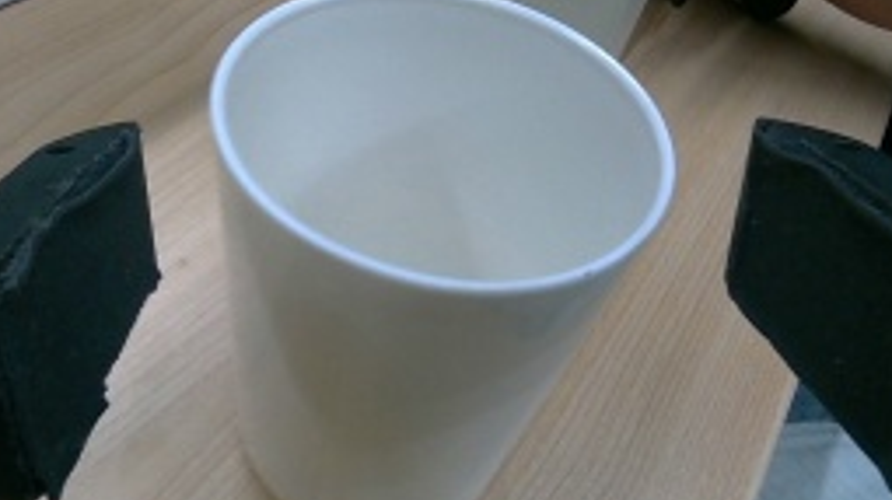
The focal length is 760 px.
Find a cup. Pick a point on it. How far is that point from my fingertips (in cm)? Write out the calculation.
Where the fingertips would meet: at (425, 156), depth ~ 10.8 cm
Cup: at (446, 155), depth ~ 15.8 cm
Forward = object depth - fingertip depth = 15.8 - 10.8 = 5.0 cm
Right of the fingertips ~ 0.6 cm
Down from the fingertips ~ -0.2 cm
Total distance = sqrt(forward**2 + right**2 + down**2) = sqrt(5.0**2 + 0.6**2 + (-0.2)**2) = 5.0 cm
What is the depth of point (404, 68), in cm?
14.7
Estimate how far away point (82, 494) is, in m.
0.17
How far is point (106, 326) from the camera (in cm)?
8.8
